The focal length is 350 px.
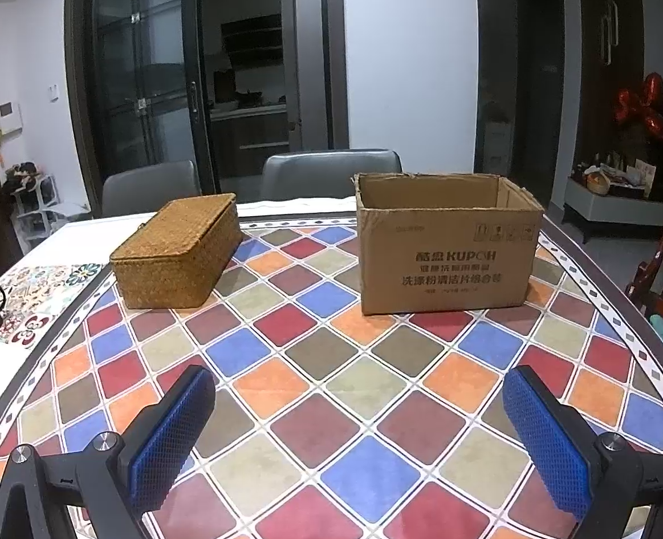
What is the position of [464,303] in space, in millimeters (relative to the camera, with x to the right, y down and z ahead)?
(177, 46, 445)

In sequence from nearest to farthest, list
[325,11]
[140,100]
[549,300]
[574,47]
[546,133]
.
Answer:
[549,300] → [325,11] → [140,100] → [574,47] → [546,133]

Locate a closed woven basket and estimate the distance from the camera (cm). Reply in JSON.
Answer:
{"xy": [177, 250], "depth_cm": 47.1}

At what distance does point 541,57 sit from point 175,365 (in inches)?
139.40

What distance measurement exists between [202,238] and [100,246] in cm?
46.5

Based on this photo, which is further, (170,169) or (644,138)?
(644,138)

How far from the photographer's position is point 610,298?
43.2 centimetres

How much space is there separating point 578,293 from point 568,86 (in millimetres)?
2532

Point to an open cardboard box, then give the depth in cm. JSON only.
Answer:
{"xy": [449, 250], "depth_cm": 40.2}

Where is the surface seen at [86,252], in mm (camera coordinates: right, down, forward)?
(-623, -41, 733)

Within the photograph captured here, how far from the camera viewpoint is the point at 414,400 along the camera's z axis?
33.8 cm

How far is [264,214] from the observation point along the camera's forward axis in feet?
2.69

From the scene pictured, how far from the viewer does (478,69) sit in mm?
1280

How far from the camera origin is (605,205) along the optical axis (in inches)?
72.67

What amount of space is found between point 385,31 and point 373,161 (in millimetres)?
825

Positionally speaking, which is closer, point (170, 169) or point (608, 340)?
point (608, 340)

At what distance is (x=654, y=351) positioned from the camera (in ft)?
1.05

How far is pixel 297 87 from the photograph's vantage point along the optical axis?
63.87 inches

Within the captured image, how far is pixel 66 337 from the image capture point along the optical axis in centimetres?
45.2

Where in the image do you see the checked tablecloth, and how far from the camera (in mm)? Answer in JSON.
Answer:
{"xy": [351, 393], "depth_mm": 354}
